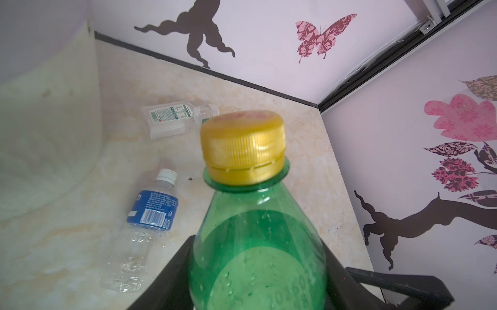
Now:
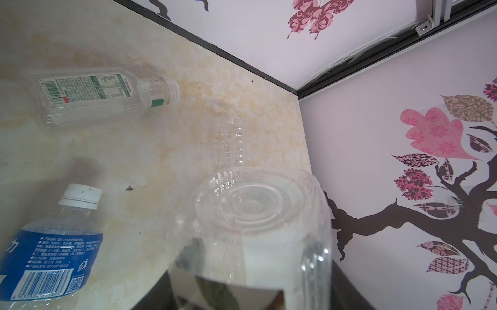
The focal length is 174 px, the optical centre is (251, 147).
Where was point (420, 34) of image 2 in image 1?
[425, 33]
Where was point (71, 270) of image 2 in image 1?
[165, 213]
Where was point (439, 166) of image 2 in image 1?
[478, 151]
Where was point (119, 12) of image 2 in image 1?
[180, 70]
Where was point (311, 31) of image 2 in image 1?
[318, 53]
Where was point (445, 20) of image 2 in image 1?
[446, 16]
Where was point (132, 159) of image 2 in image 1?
[191, 159]
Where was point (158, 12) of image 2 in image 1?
[202, 65]
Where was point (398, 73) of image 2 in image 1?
[413, 71]
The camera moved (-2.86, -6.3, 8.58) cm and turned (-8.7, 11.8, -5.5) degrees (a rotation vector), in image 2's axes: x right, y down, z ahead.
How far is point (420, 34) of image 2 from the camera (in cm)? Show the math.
Match in image 1: (425, 33)
Lens distortion: small, but non-square pixels can throw off triangulation
Depth ≈ 49.0 cm
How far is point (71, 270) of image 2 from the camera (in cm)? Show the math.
Match in image 1: (165, 213)
Lens distortion: small, but non-square pixels can throw off triangulation
Depth ≈ 15.5 cm
